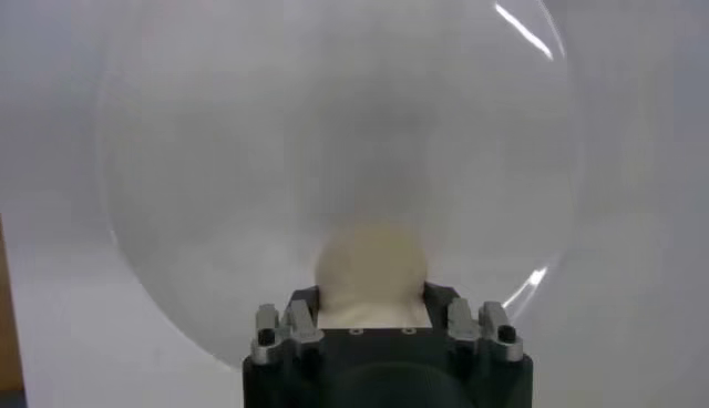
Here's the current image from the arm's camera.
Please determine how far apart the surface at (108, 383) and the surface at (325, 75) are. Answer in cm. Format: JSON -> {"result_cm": 25.2}
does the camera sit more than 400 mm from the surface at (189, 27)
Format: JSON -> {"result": false}
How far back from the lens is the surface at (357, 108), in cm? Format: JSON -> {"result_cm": 24.6}
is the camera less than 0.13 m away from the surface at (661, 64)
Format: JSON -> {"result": false}
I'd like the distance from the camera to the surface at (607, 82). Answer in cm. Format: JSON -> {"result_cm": 28.4}
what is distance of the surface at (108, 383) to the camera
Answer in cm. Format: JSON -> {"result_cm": 24.3}
